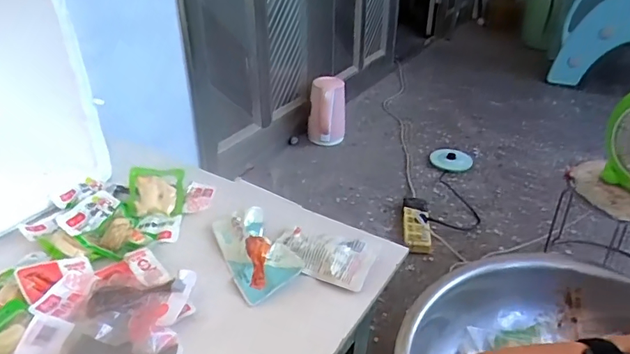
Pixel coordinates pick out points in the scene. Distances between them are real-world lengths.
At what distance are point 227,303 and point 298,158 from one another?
1.226 metres

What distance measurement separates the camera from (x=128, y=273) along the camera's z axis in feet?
1.926

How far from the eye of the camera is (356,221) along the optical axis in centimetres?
148.7

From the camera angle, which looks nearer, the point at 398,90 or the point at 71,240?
the point at 71,240

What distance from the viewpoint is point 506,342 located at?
3.233ft

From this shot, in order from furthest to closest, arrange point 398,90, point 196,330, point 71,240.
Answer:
point 398,90 > point 71,240 > point 196,330

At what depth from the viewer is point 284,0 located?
1623mm

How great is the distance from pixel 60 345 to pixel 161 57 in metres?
0.990

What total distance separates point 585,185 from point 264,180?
3.246 ft

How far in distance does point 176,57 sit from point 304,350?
1.024 m

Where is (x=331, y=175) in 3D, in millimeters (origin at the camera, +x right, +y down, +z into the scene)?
(58, -4, 1683)

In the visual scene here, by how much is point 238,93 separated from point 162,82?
0.273m

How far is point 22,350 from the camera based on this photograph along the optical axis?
0.463m

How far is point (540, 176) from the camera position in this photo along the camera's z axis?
5.475 ft

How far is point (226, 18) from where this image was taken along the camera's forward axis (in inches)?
56.24

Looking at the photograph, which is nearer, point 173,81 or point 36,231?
point 36,231

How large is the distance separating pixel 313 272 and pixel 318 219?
0.123 metres

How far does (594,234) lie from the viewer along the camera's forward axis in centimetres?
138.8

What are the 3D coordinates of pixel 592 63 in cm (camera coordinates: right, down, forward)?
(140.4, -57.3, 239.9)

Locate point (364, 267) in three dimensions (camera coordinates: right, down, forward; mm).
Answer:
(62, 114, 594)

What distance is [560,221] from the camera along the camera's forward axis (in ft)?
4.587

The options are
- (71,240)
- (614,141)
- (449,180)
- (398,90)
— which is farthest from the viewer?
(398,90)

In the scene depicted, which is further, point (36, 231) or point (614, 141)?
point (614, 141)
